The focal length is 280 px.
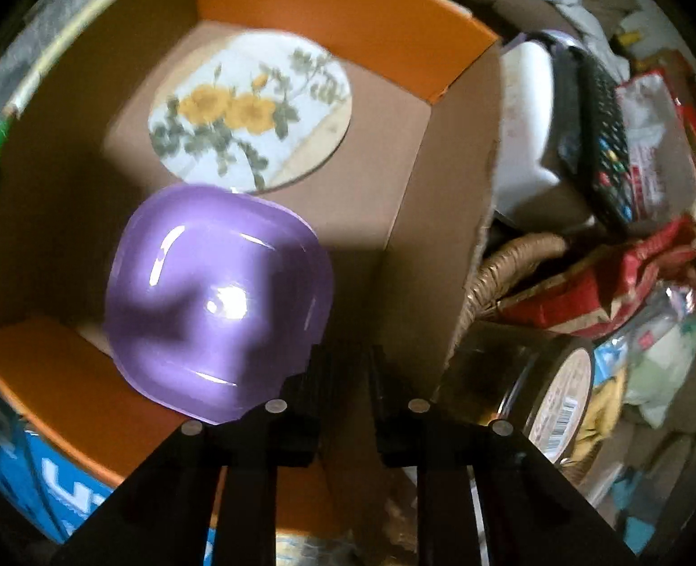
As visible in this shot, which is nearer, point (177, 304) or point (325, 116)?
point (177, 304)

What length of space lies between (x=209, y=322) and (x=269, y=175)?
0.396ft

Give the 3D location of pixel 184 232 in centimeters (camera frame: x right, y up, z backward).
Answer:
(-12.3, 3.8, -18.1)

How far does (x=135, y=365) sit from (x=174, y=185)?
0.476 ft

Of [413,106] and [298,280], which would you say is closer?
[298,280]

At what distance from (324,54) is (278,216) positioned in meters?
0.181

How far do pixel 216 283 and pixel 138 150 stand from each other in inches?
5.67

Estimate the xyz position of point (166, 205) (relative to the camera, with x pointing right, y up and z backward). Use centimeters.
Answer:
(-13.9, 5.9, -17.3)

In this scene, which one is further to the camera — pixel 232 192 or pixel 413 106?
pixel 413 106

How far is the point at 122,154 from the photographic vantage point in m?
0.164

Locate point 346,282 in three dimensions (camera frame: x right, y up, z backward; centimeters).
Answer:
(-0.1, 0.0, -21.9)

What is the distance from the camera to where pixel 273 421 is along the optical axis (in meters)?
0.073

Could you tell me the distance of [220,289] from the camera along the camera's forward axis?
7.50 inches

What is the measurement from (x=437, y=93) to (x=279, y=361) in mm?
283

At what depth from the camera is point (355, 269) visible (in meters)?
0.220

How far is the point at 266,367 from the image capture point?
0.198 metres

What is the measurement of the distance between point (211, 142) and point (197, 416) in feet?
0.706

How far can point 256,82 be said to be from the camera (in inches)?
7.35

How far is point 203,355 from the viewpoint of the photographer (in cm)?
18.8

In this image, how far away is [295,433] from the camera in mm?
75

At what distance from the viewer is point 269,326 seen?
0.199 m
